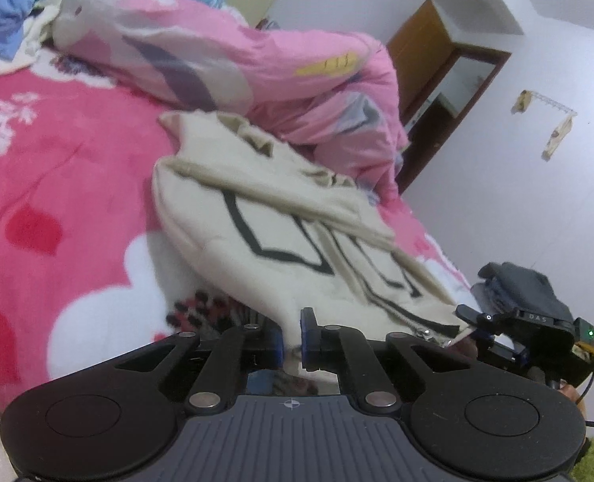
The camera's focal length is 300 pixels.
[request] What distance is point (144, 23) from the camera at in centimetres? Number only.
[reply] 36.1
[request] Tell me how far into the scene point (66, 179) sits, measured from the camera. In centimetres, please. Number only.
[reply] 18.8
[request] Which is nearer to the camera, would you say: point (289, 137) or point (250, 34)?
[reply] point (250, 34)
[request] Distance from point (289, 137) to point (144, 23) in centimetres? Number only.
[reply] 42.5
[request] What's the distance from my viewpoint to point (526, 345) in centimetres? Number only.
[reply] 23.2
[request] How far away from the viewer does point (99, 340) sit in centimetres? Number only.
[reply] 12.6
